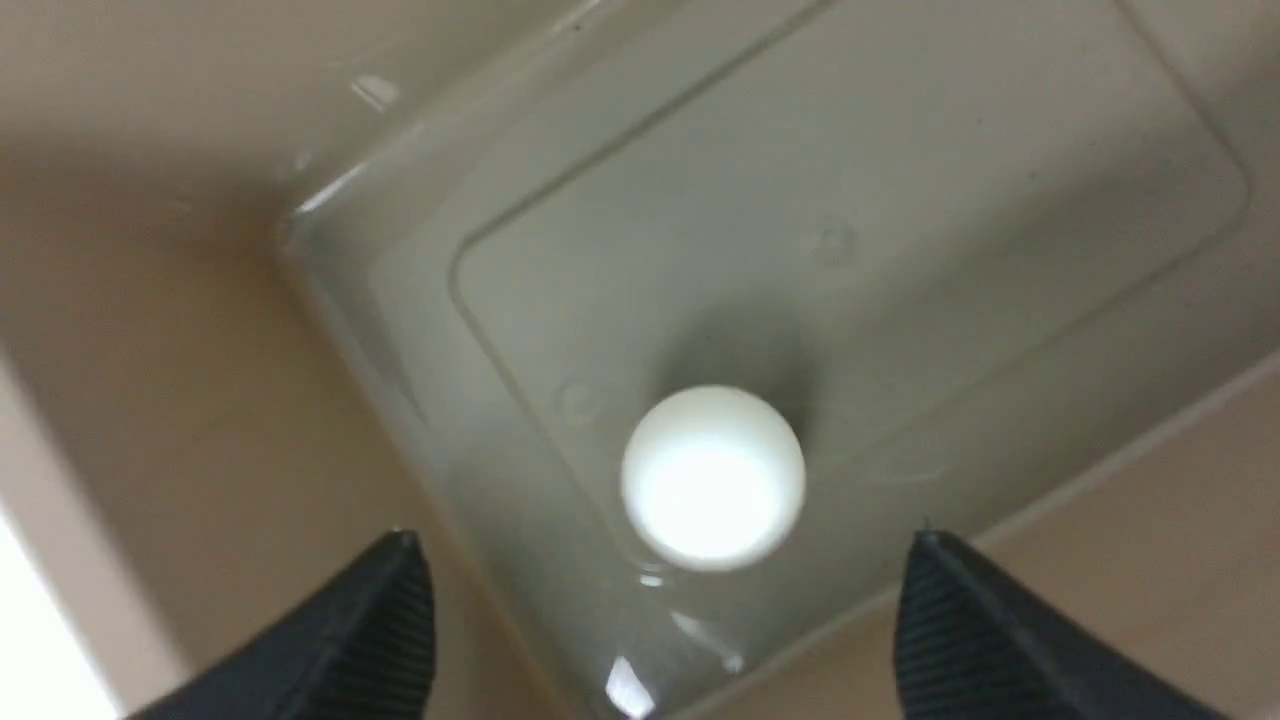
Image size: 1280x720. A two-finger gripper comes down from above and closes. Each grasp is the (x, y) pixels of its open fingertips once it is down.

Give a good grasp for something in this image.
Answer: [[583, 454], [843, 485]]

